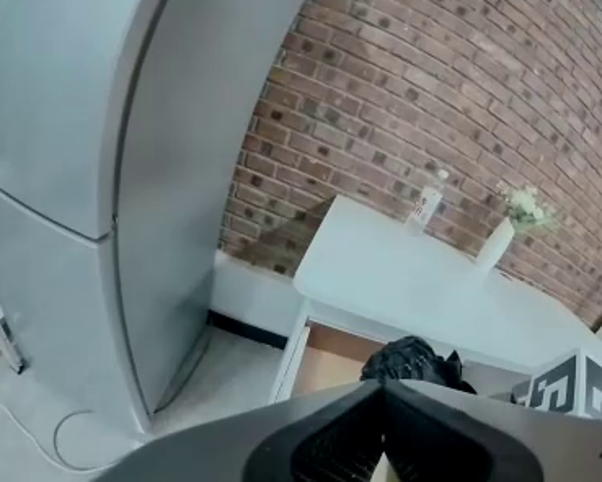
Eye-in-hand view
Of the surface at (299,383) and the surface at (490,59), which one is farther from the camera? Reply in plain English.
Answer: The surface at (490,59) is the farther one.
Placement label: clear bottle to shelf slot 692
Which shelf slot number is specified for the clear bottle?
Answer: Shelf slot 692
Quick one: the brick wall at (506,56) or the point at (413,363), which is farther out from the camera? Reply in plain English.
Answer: The brick wall is the farther one.
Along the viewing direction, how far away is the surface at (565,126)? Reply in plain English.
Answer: 540 millimetres, roughly.
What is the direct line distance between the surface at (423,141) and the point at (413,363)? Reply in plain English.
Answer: Close to 748 millimetres.
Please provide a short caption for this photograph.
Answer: A robot gripper is positioned near a white cabinet with an open drawer, beside a refrigerator and a brick wall.
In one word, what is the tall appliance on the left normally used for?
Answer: Refrigeration
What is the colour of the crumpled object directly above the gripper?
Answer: The crumpled object is black.
